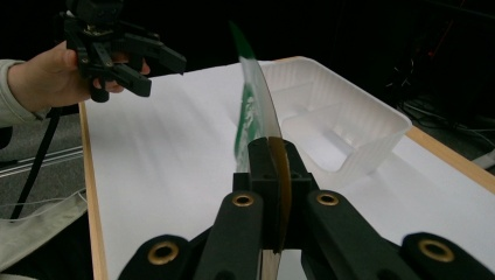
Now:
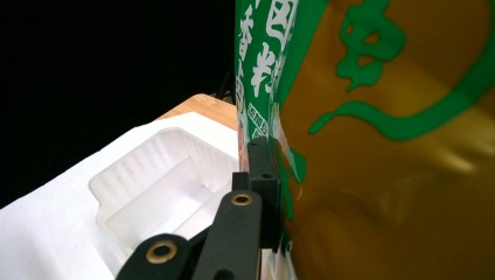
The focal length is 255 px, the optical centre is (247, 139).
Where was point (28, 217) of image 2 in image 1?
[180, 86]
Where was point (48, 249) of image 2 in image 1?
[196, 106]
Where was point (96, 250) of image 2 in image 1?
[229, 118]
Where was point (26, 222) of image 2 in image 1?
[178, 88]
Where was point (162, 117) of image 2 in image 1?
[273, 61]
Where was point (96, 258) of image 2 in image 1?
[229, 122]
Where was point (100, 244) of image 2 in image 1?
[232, 116]
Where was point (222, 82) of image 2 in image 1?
hidden
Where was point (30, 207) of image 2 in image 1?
[180, 81]
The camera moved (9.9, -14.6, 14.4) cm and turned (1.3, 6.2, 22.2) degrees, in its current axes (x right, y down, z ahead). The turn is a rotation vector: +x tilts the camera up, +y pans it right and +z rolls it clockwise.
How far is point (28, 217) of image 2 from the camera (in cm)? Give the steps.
Match in image 1: (180, 86)
Lens distortion: small
Corrected for the turn = (180, 86) rotated by (-1.3, -6.2, -22.2) degrees = (136, 126)
Disparity in x = 136 − 28 = 108 px
Pixels from centre = 136 − 247 = -111 px
Depth = (focal length × move right − pixels from centre × move ahead) ÷ disparity = (255 × 9.9 − (-111) × 14.4) ÷ 108 = (2524.5 − (-1598.4)) ÷ 108 = 4122.9 ÷ 108 = 38.2 cm
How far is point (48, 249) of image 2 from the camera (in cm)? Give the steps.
Match in image 1: (196, 106)
Lens distortion: small
Corrected for the turn = (196, 106) rotated by (-1.3, -6.2, -22.2) degrees = (159, 139)
Disparity in x = 159 − 48 = 111 px
Pixels from centre = 159 − 247 = -88 px
Depth = (focal length × move right − pixels from centre × move ahead) ÷ disparity = (255 × 9.9 − (-88) × 14.4) ÷ 111 = (2524.5 − (-1267.2)) ÷ 111 = 3791.7 ÷ 111 = 34.2 cm
